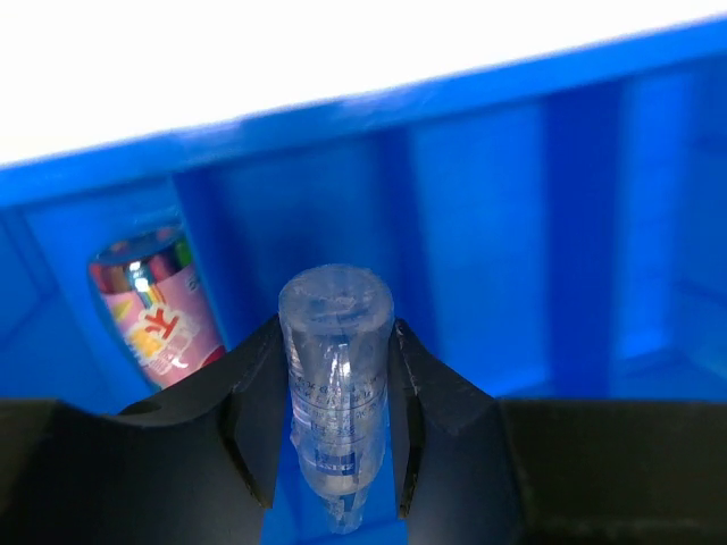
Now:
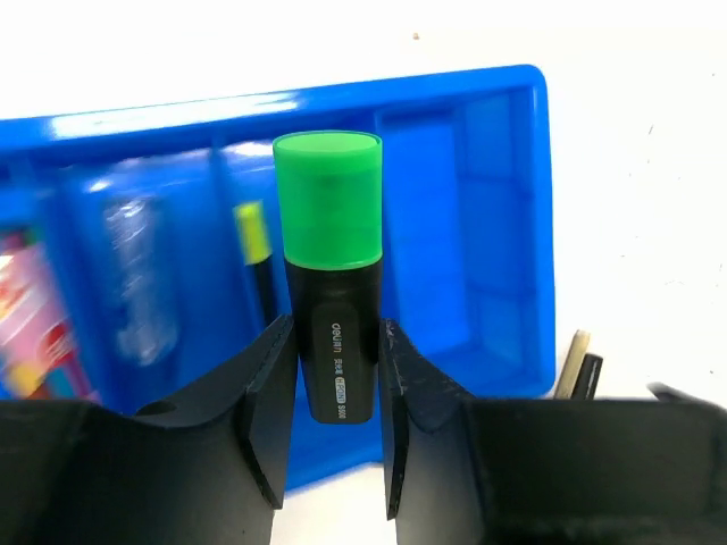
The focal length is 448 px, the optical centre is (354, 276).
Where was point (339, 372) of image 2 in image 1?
moved
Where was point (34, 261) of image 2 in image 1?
[187, 284]
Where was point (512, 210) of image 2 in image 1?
out of view
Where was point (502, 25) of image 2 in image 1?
out of view
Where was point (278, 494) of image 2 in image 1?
on the gripper
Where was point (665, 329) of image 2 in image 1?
out of view
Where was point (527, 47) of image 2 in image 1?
out of view
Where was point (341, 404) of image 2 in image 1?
moved
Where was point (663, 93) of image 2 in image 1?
out of view
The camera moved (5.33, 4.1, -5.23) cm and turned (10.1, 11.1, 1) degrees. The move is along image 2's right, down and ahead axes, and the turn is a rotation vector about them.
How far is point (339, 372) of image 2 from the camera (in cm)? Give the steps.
In image 1: it moved, so can't triangulate
Depth ≈ 14.2 cm
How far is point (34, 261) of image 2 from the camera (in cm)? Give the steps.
In image 1: (187, 284)
Lens distortion: small
Corrected for the turn = (187, 284) rotated by (-10.1, -11.1, -1) degrees = (75, 373)
Shift in y = 373 - 261 = 112 px
Pixels from centre = 373 - 276 = 97 px
Depth = (focal length × move down - pixels from centre × move ahead) / shift = (448 × 4.1 - 97 × (-5.23)) / 112 = (1836.8 - (-507.31)) / 112 = 2344.11 / 112 = 20.9 cm
